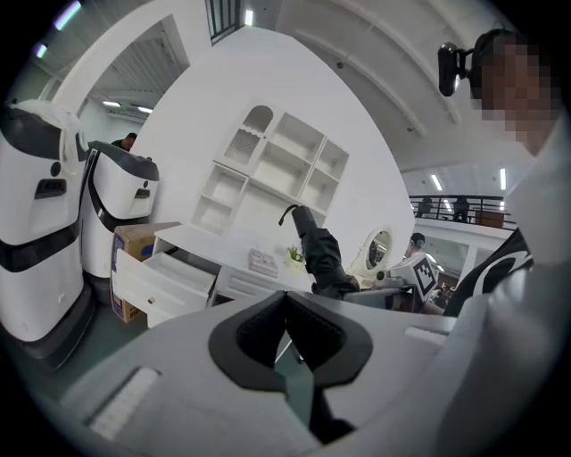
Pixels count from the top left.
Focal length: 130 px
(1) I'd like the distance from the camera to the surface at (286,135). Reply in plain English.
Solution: Judging by eye, the surface at (286,135) is 1.21 m from the camera.
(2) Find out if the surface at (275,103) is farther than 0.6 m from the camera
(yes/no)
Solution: yes
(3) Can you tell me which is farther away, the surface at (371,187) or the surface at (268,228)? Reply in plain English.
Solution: Between the surface at (371,187) and the surface at (268,228), the greater distance from the camera belongs to the surface at (371,187).
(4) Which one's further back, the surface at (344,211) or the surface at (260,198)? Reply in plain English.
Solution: Of the surface at (344,211) and the surface at (260,198), the one farther from the camera is the surface at (344,211).
